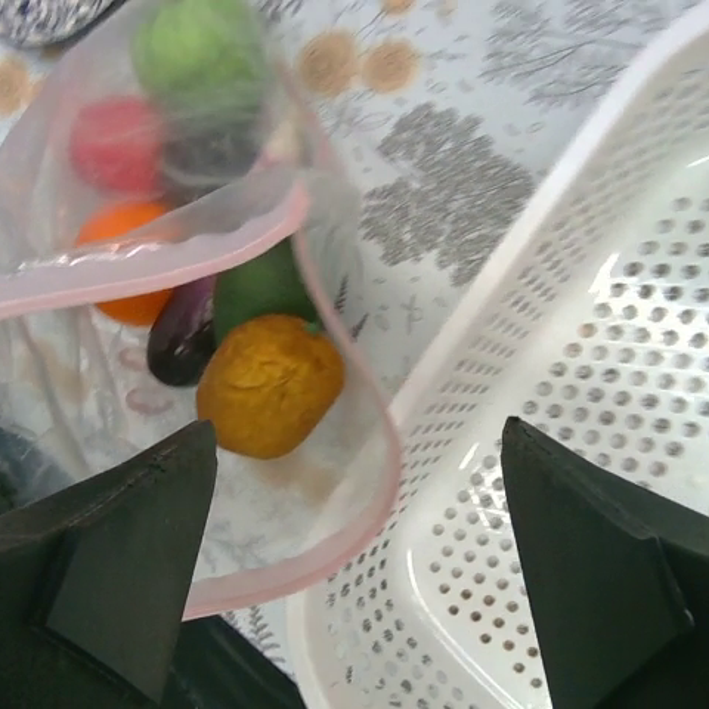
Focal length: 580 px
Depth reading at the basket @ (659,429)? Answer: Approximately 10.8 in.
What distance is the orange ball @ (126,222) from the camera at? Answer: Approximately 13.1 in.
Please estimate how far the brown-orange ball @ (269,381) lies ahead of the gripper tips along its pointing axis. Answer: Approximately 2.5 in.
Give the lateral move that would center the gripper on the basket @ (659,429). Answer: Right 5.6 in.
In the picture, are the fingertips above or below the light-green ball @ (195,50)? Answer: Below.
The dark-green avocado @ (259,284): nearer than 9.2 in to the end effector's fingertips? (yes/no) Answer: Yes.
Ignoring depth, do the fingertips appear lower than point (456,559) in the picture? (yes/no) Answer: No.
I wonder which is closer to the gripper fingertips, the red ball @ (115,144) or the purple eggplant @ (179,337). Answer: The purple eggplant.
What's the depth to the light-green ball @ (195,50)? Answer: Approximately 11.8 in.
